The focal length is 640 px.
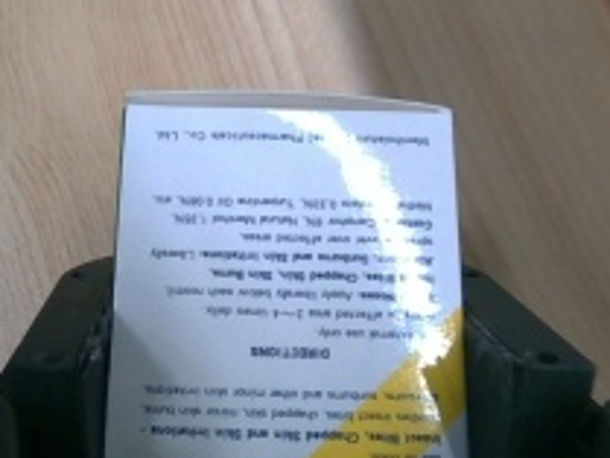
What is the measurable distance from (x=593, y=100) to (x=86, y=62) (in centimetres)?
11.4

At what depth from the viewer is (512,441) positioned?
71 mm

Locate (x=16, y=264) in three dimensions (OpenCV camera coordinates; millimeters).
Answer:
(-62, 7, 129)

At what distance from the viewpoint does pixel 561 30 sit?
0.511 ft

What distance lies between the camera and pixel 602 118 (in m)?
0.15

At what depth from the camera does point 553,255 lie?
0.14 meters

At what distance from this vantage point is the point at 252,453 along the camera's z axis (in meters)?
0.07

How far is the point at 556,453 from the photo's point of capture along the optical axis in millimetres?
73

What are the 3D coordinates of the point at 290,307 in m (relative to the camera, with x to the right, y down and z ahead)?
(-0.002, 0.009, 0.075)

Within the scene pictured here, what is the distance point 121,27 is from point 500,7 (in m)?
0.09

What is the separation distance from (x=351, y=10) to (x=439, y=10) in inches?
0.79

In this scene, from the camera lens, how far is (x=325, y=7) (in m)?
0.15

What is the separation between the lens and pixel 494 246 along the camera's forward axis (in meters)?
0.14

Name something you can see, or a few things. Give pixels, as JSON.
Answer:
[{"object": "small box", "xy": [290, 357]}]

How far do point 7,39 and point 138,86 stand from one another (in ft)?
0.11
